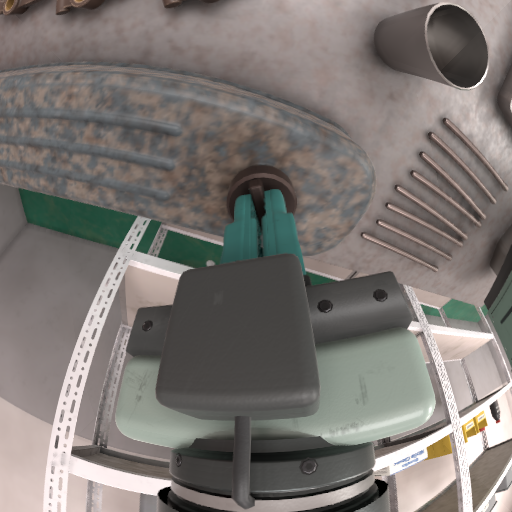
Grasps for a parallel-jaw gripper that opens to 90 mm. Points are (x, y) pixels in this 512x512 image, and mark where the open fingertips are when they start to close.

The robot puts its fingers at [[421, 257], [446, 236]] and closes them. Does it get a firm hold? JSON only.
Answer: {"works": false, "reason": "blocked"}

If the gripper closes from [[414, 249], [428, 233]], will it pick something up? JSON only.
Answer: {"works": true}

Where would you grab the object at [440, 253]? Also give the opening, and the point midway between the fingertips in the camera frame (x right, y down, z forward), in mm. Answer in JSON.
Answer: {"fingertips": [[413, 247], [426, 233]], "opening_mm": 31, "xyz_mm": [246, -23, 300]}

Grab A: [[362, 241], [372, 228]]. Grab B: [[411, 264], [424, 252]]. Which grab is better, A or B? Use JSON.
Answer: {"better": "B", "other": "off_balance"}

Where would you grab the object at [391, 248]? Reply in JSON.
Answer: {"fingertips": [[396, 258], [410, 243]]}

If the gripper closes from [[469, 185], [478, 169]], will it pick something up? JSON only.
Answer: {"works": true}

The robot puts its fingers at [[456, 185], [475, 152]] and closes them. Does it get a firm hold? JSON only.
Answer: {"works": false, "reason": "blocked"}

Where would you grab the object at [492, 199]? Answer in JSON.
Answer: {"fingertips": [[462, 180], [473, 162]]}

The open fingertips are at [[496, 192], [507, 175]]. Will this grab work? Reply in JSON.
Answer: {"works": false, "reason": "off_balance"}

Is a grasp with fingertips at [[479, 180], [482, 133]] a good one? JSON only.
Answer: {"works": false, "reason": "blocked"}

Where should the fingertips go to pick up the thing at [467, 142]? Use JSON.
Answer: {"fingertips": [[475, 167], [486, 149]]}

